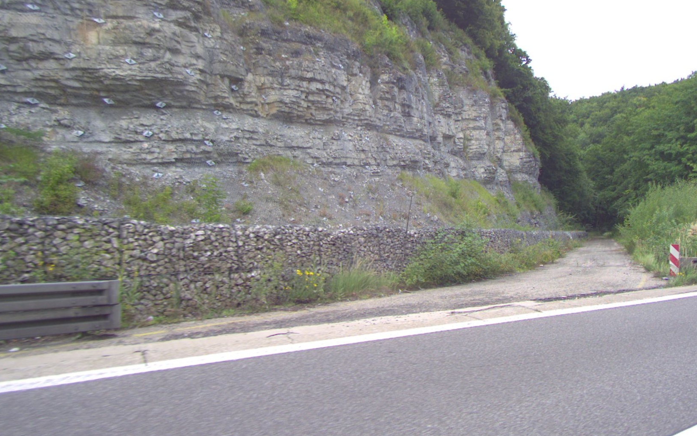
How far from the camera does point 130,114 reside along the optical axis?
15118mm

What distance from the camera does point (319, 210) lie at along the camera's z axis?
55.8 ft

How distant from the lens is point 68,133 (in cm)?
1395

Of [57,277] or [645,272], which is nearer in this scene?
[57,277]

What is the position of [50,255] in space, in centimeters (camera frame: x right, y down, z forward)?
(-451, 55, 655)

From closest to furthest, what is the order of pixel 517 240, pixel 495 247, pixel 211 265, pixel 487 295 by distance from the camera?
pixel 211 265 < pixel 487 295 < pixel 495 247 < pixel 517 240

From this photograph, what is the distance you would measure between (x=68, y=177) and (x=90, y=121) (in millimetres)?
2694

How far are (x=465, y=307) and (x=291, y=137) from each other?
13.4 m

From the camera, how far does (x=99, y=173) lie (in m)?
13.4

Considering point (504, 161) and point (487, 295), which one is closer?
point (487, 295)

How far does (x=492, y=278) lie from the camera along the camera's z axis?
1334cm

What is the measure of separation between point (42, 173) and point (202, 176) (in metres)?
4.63

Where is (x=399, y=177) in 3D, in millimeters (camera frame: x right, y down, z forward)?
(2863, -2188, 23272)

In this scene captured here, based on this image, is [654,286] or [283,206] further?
[283,206]

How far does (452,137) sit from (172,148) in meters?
26.5

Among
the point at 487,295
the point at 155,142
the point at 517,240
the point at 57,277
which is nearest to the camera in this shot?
the point at 57,277

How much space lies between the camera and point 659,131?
46.6 meters

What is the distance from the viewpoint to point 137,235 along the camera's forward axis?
7.29 meters

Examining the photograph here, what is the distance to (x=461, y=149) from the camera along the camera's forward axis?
40.0 m

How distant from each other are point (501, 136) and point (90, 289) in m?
48.6

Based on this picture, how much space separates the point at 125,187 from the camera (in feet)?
44.8

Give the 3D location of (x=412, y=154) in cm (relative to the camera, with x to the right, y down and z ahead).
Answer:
(389, -369, 2527)

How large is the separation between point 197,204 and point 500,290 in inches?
374
